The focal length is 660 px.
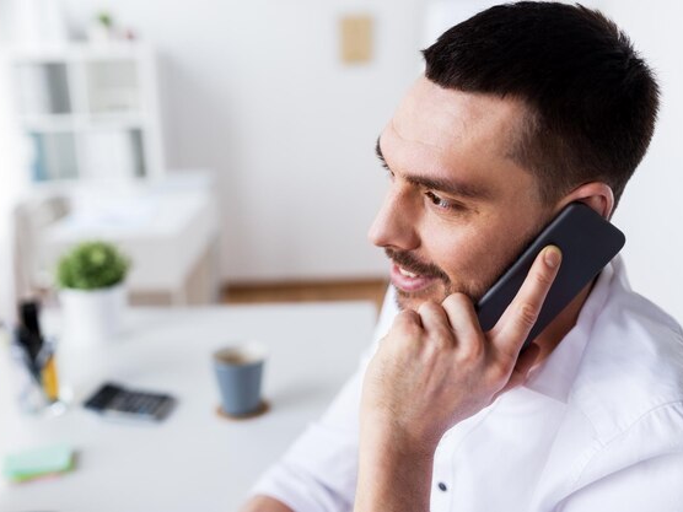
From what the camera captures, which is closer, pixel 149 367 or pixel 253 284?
pixel 149 367

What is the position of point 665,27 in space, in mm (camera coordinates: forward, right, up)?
(1116, 542, 383)

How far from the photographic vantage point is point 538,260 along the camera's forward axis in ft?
2.59

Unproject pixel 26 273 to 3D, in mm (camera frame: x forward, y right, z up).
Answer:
(2333, -1127, -62)

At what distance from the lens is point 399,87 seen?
150 inches

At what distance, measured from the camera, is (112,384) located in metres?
1.34

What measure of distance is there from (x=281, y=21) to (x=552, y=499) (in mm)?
3378

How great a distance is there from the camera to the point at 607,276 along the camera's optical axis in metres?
0.91

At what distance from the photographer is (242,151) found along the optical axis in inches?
153

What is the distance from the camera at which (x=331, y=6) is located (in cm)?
368

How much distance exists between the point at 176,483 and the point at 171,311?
0.75 meters

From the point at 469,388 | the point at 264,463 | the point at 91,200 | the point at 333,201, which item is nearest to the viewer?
the point at 469,388

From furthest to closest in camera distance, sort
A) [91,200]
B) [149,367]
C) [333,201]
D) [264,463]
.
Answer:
[333,201] → [91,200] → [149,367] → [264,463]

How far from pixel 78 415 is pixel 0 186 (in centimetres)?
272

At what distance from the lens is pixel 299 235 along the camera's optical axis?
4.08m

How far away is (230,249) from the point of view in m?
4.09

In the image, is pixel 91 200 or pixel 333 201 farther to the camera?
pixel 333 201

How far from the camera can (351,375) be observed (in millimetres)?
1400

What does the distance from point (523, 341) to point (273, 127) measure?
327 centimetres

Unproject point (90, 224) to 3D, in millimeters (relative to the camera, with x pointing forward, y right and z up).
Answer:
(2557, -983, 125)

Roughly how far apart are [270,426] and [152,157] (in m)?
2.55

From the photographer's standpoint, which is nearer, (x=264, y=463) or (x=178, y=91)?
(x=264, y=463)

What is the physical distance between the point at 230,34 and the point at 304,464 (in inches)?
124
